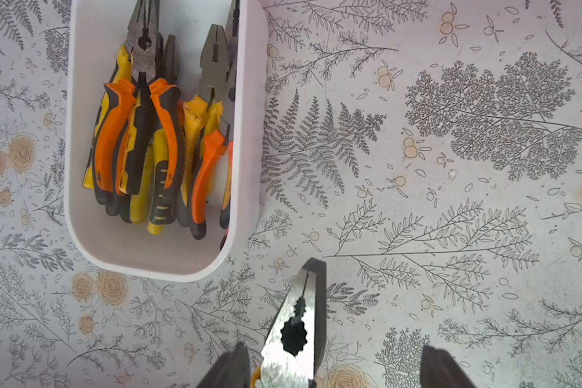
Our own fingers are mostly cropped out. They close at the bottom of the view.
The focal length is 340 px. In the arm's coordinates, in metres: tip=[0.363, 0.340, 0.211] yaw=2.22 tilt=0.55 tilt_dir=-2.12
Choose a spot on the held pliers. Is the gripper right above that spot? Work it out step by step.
Held pliers: at (291, 355)
Going straight down, the gripper lands at: (382, 255)
Offset right in the image ~ -0.024 m
Offset up in the image ~ -0.014 m
Image right, in the arm's axes = (cos(yaw), sin(yaw)) = (cos(2.22), sin(2.22)) = (-0.605, 0.797)
Image up, in the arm's axes = (-sin(yaw), cos(yaw)) = (-0.797, -0.605)
Move = offset right * image right + offset up * image up = -0.024 * (-0.605, 0.797) + (-0.014) * (-0.797, -0.605) = (0.026, -0.011) m
Target = tip + move = (0.363, 0.340) + (0.026, -0.011) = (0.389, 0.329) m
Distance to move = sqrt(0.026**2 + (-0.011)**2) = 0.028 m
Lined up (within 0.02 m)? 0.028 >= 0.02, so no
